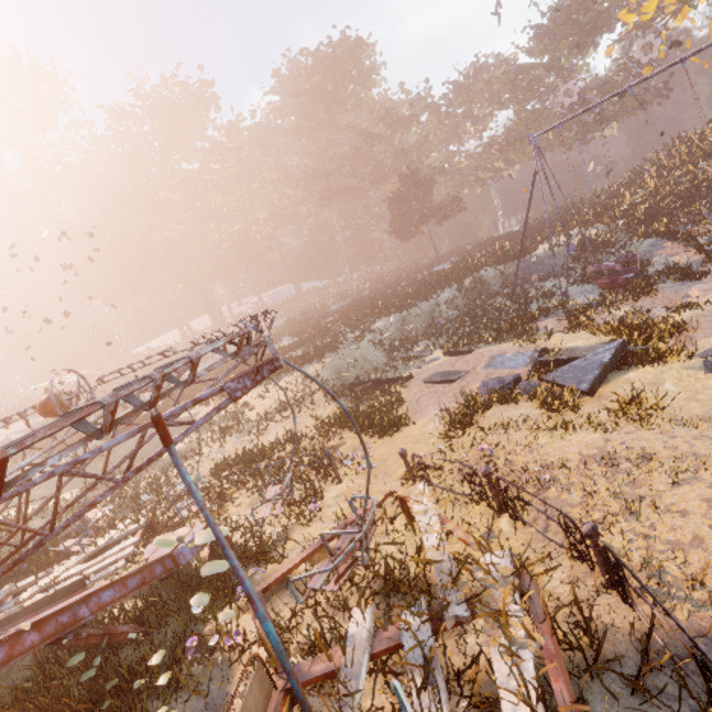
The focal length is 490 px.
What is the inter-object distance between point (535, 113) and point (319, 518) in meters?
56.5

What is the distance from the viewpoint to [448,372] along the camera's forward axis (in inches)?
628

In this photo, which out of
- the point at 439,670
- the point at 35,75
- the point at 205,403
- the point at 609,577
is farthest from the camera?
the point at 35,75

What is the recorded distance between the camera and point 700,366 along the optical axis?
33.0 ft

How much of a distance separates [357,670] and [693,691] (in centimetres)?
268

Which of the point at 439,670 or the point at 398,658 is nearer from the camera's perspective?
the point at 439,670

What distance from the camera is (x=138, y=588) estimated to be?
745 cm

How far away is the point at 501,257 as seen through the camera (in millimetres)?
28890

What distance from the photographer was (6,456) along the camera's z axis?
1.45 meters

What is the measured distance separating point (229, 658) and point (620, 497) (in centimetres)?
550

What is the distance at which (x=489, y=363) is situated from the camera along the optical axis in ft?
49.8

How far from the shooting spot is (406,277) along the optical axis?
4518 cm

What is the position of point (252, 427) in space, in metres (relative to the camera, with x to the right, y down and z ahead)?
(-3.62, 2.45, 16.56)

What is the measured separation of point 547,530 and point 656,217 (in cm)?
2409

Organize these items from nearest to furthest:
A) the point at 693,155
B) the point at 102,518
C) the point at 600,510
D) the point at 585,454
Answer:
the point at 600,510, the point at 585,454, the point at 102,518, the point at 693,155

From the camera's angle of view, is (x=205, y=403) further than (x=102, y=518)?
Yes

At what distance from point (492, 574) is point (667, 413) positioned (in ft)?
18.2

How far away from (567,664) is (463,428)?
564cm

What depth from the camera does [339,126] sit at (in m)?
55.2

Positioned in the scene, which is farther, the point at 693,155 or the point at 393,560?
the point at 693,155

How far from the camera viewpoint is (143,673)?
6268 mm

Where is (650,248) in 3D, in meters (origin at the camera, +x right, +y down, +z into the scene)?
(12.10, -4.51, 21.32)

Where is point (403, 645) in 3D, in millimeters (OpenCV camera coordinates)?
(425, 2765, 4760)
